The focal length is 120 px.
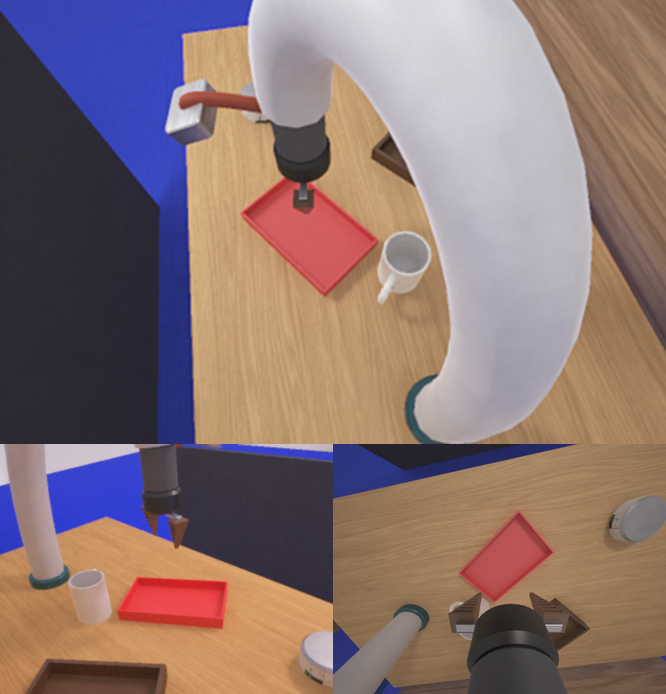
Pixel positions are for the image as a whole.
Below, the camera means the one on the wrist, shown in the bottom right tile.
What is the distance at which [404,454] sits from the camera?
0.631 m

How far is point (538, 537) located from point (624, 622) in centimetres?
40.4

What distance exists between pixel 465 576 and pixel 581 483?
0.314 meters

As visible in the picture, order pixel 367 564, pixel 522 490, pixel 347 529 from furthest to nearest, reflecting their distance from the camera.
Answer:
pixel 367 564 > pixel 347 529 > pixel 522 490

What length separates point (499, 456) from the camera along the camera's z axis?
0.748m

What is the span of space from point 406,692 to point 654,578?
0.975 m

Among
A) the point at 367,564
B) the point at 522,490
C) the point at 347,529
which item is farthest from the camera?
the point at 367,564

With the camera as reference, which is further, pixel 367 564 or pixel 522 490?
pixel 367 564

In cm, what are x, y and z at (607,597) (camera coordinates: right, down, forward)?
(30.4, 8.0, 33.3)

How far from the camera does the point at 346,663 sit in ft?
0.657

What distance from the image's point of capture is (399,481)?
31.18 inches

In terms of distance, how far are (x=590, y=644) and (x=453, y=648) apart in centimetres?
47.0

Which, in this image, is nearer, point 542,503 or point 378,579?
point 542,503

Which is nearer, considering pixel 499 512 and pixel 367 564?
pixel 499 512

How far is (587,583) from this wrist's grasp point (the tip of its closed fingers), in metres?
0.273

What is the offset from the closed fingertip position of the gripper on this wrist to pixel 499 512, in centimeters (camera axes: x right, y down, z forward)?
(-0.7, -15.6, 8.6)

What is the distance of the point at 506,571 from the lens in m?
0.298

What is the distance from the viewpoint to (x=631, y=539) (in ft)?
0.788

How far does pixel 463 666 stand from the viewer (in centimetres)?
44.1

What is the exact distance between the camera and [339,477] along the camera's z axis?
30.82 inches

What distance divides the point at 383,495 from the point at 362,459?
0.984m

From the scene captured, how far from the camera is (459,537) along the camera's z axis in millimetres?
269

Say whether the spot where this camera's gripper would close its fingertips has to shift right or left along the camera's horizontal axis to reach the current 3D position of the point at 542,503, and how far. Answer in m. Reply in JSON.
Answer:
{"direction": "right", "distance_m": 0.082}

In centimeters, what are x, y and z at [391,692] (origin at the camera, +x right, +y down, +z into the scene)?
(-157.3, 179.5, 171.6)

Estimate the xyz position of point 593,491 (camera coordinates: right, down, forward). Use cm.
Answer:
(19.1, -15.7, 23.9)

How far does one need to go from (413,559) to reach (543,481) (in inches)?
13.27
